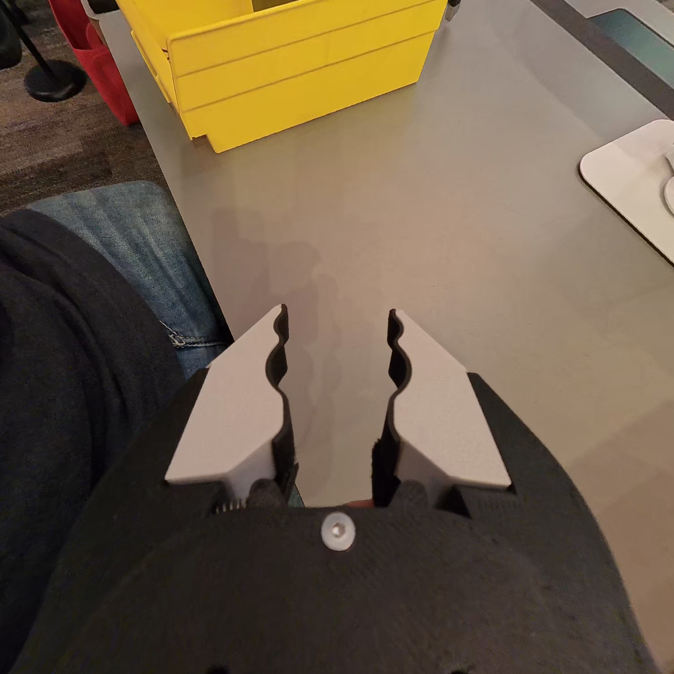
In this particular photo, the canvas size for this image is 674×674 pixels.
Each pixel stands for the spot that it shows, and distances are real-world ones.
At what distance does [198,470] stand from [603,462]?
294 mm

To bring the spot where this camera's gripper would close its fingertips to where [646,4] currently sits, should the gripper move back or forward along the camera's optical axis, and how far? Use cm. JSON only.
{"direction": "forward", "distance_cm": 27.2}

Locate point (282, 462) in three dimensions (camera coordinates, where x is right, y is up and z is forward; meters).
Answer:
(-0.014, -0.033, 0.075)

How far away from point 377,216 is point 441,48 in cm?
29.2

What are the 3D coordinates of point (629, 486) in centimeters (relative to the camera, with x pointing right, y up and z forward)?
(22.3, -11.4, 21.5)

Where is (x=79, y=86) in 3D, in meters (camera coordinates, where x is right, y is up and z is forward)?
(-1.186, 1.155, 1.304)

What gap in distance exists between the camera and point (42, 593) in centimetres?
14.4

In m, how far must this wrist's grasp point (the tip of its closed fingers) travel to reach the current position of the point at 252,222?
0.18

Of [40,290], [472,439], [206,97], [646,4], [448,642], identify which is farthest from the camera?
[646,4]

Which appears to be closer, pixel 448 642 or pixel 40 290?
pixel 448 642

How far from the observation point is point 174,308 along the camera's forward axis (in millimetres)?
271

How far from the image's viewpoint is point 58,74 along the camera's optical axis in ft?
4.24

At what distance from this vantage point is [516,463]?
65 millimetres

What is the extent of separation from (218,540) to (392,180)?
1.098ft

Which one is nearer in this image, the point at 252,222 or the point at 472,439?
the point at 472,439

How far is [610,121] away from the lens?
342 millimetres

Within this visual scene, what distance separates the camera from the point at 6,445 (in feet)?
0.48

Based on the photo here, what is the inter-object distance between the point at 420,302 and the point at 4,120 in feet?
6.61

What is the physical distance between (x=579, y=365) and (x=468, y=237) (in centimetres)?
15.2

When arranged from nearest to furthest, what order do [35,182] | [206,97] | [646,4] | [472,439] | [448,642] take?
1. [448,642]
2. [472,439]
3. [206,97]
4. [646,4]
5. [35,182]

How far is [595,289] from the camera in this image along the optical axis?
0.882 feet

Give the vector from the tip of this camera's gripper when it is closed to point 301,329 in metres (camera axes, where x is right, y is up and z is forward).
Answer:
(-0.031, -0.009, 0.094)

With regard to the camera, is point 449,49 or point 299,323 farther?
point 449,49

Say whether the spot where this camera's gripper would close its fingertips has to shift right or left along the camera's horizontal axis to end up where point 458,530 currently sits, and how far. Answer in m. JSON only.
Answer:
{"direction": "right", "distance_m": 0.021}

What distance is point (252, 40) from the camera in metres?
0.23

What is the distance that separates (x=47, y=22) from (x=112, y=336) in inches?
94.51

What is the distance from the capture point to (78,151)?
1.19 metres
